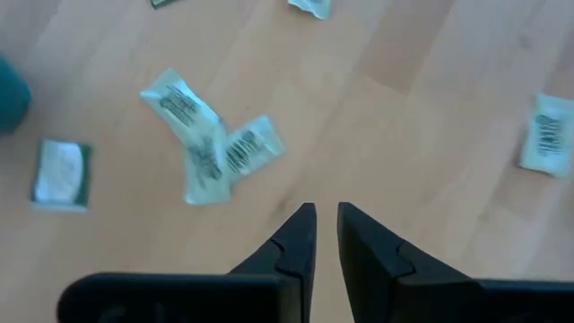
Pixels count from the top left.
From this photo, how wide is the green packet located at (60, 189) (metres)? Answer: approx. 0.041 m
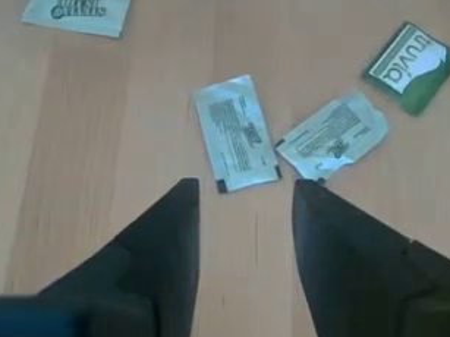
From this photo, how wide is the green sachet located at (411, 69) (metres)? Answer: approx. 0.039 m
